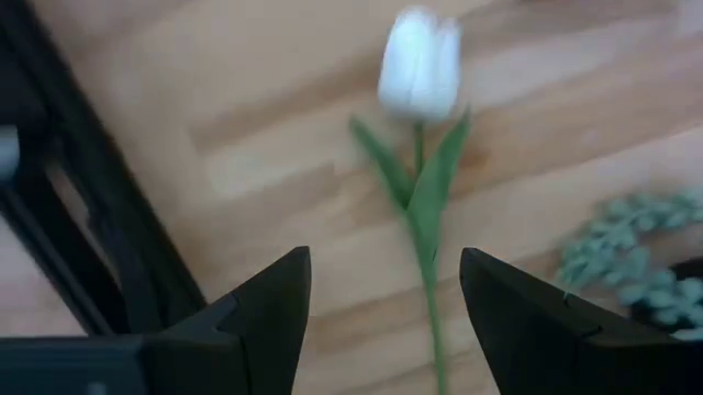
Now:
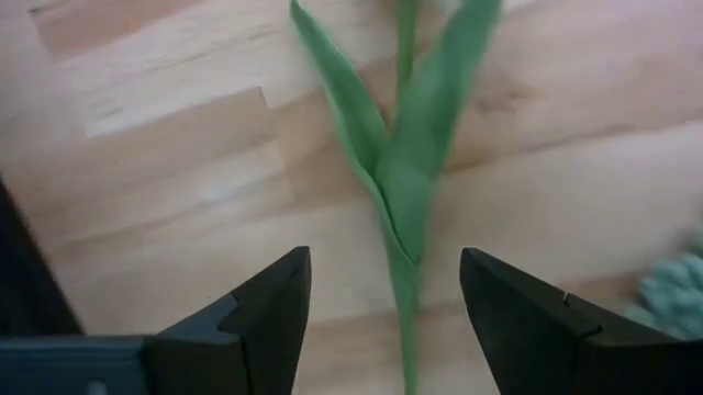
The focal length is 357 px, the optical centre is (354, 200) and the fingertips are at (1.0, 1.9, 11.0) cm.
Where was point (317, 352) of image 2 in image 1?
[370, 318]
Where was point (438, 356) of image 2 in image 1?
[452, 312]
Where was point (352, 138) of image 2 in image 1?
[391, 187]
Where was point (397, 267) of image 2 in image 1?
[423, 261]
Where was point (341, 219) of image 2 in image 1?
[387, 234]
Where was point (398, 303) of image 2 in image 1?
[424, 282]
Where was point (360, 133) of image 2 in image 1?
[396, 184]
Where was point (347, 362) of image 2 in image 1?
[390, 321]
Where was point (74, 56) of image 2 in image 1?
[213, 153]
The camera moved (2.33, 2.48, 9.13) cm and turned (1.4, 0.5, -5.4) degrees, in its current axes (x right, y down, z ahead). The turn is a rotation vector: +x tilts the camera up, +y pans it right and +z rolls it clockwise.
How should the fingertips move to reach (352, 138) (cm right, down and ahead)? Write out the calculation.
In image 1: (391, 187)
Lens distortion: small
Without the rotation = (391, 187) rotated by (-1.4, -0.5, 5.4) degrees = (388, 199)
Shift in y = 199 − 138 = 61 px
Pixels from centre = 199 − 200 = -1 px
Depth = (focal length × move down − pixels from centre × move ahead) ÷ shift = (357 × 2.48 − (-1) × 9.13) ÷ 61 = (885.36 − (-9.13)) ÷ 61 = 894.49 ÷ 61 = 14.7 cm
Right of the camera = (x − centre x) × depth ÷ focal length = (352 − 354) × 14.7 ÷ 357 = -0.1 cm
Down from the camera = (y − centre y) × depth ÷ focal length = (138 − 200) × 14.7 ÷ 357 = -2.6 cm
From the fingertips = (right, down, depth) − fingertips = (-0.1, -2.6, 14.7) − (1.0, 1.9, 11.0) = (-1.1, -4.5, 3.7) cm
Between the fingers? no
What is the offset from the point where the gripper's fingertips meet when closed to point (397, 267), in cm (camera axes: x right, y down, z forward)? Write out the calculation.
In image 1: (423, 261)
Lens distortion: small, but the shift is too small to rely on once the turn is undone
Depth ≈ 15.3 cm
Right of the camera = (x − centre x) × depth ÷ focal length = (397 − 354) × 15.3 ÷ 357 = 1.8 cm
Down from the camera = (y − centre y) × depth ÷ focal length = (267 − 200) × 15.3 ÷ 357 = 2.9 cm
From the fingertips = (right, down, depth) − fingertips = (1.8, 2.9, 15.3) − (1.0, 1.9, 11.0) = (0.8, 1.0, 4.3) cm
Between the fingers? no
